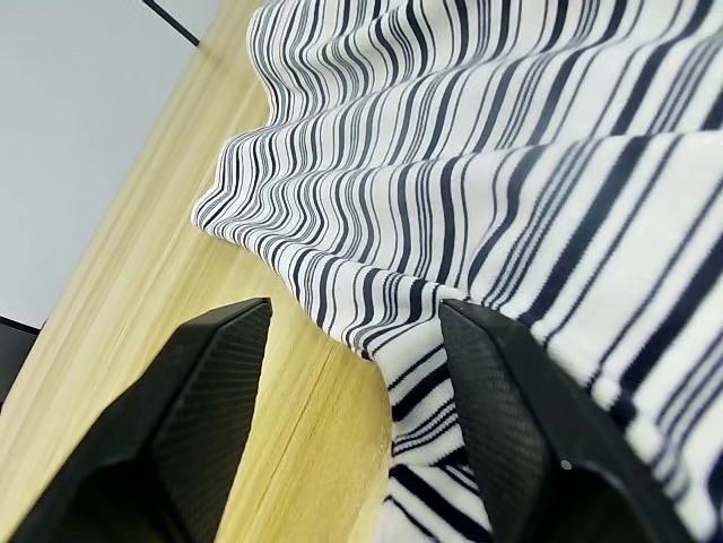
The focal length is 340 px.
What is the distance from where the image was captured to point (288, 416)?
131mm

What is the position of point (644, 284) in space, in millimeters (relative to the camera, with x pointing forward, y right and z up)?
(70, 58, 2)

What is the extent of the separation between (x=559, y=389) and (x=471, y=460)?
0.100ft

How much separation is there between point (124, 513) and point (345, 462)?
6.8cm

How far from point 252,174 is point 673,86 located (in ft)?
0.718

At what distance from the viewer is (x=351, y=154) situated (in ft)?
0.530

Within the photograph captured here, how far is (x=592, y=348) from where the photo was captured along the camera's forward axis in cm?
7.0

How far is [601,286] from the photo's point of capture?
7.5 cm

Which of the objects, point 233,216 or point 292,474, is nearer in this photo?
point 292,474

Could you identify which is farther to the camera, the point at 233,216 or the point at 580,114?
the point at 233,216

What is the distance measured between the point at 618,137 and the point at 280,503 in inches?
5.84

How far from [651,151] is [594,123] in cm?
1.7

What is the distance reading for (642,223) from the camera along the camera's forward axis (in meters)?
0.074

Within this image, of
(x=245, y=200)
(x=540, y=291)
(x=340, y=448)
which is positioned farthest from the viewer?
(x=245, y=200)

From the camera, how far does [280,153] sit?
21.6cm

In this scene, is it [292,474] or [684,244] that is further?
[292,474]

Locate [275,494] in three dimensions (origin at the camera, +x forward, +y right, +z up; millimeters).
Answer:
(122, -31, -72)

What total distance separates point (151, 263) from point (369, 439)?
322 mm

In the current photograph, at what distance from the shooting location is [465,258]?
103 mm

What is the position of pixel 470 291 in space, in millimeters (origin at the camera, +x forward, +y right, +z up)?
(99, 31, 0)

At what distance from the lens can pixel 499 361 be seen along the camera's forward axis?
2.59 inches

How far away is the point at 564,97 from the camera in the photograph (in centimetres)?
9.6

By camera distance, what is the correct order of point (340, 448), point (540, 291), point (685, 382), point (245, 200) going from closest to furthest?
point (685, 382) → point (540, 291) → point (340, 448) → point (245, 200)
